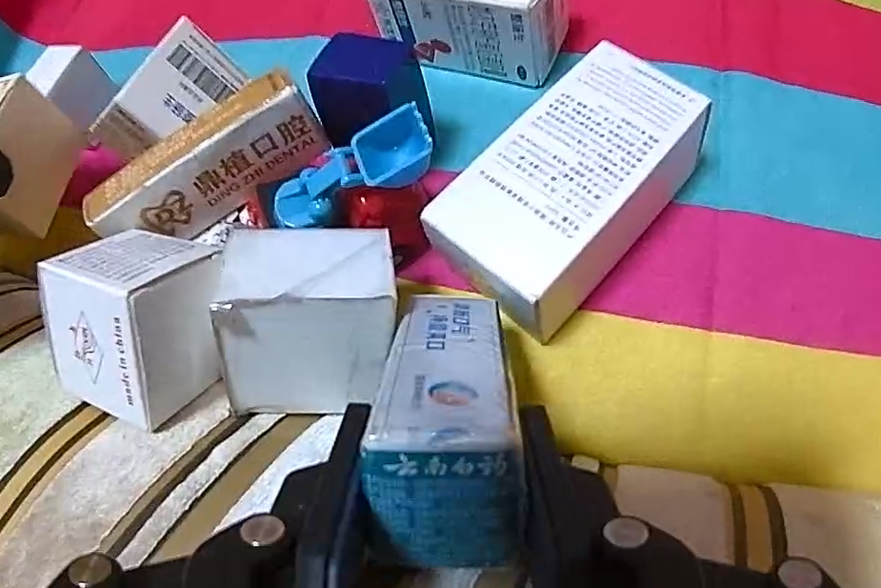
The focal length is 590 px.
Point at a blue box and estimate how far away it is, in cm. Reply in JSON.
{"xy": [444, 437], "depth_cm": 8.6}
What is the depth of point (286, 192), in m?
0.157
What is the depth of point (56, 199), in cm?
19.9
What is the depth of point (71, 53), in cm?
22.5
